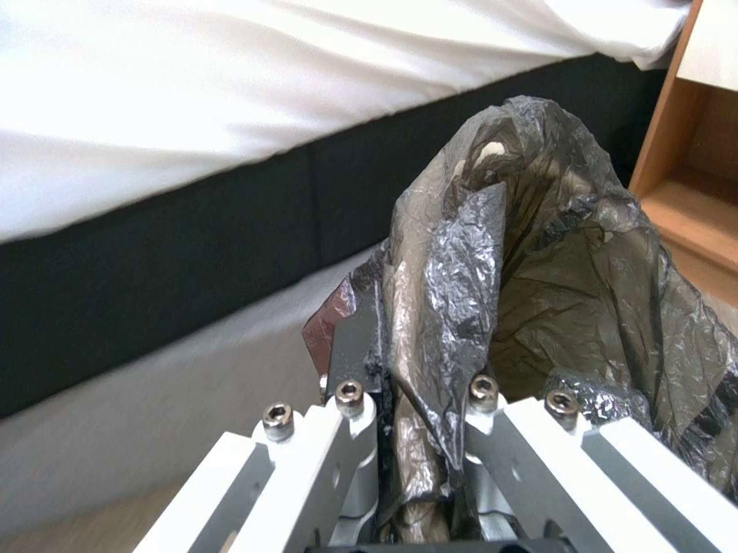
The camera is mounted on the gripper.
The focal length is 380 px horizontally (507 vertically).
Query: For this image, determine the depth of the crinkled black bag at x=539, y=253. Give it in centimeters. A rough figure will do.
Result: 17 centimeters
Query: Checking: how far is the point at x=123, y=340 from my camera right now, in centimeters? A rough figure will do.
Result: 43 centimeters
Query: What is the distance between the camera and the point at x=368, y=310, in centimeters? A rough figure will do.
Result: 13 centimeters
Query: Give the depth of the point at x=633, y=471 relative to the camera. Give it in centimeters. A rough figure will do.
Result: 7 centimeters
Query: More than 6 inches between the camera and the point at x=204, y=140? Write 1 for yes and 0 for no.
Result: 1
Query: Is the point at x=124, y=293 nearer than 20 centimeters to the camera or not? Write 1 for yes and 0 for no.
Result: 0
